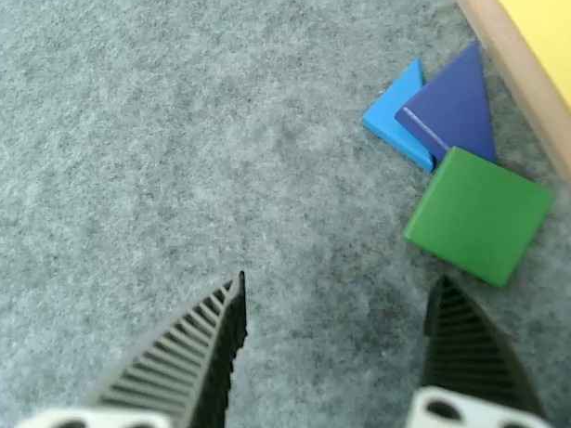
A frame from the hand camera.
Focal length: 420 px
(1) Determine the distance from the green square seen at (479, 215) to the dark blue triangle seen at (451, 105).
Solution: 4.0 cm
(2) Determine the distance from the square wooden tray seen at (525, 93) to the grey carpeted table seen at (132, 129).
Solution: 16.1 cm
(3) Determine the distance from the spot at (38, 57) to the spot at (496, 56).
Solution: 23.3 cm
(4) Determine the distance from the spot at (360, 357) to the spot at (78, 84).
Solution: 19.3 cm
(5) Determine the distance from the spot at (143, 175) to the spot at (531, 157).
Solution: 14.9 cm
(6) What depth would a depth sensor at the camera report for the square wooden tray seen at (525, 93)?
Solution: 14.2 cm
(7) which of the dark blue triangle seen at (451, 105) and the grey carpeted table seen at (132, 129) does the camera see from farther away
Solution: the grey carpeted table
